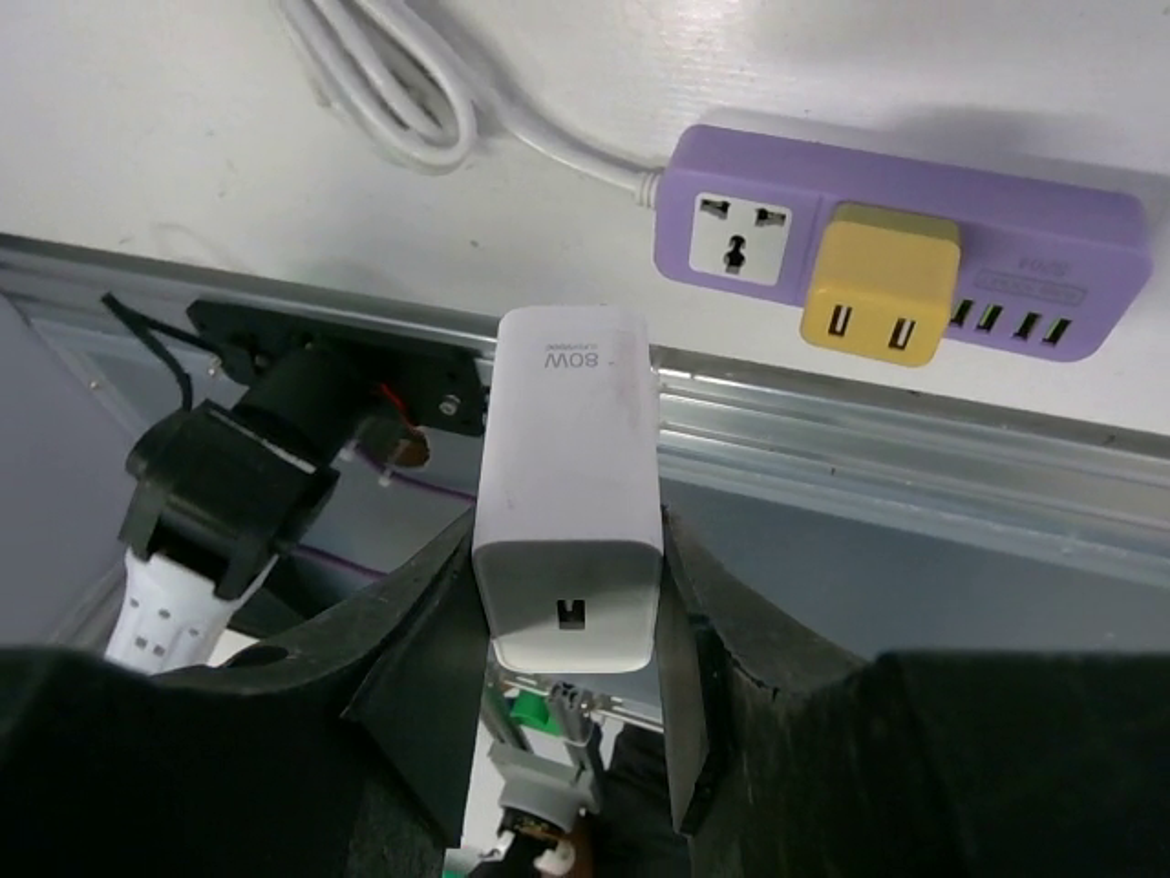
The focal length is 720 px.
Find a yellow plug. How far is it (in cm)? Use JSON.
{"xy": [887, 264], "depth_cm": 21.2}
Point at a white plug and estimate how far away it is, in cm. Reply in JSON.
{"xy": [567, 556], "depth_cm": 11.6}
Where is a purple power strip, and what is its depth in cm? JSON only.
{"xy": [1053, 251], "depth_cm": 22.3}
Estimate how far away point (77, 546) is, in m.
0.632
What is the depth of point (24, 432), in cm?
56.8
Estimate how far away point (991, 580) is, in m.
0.402
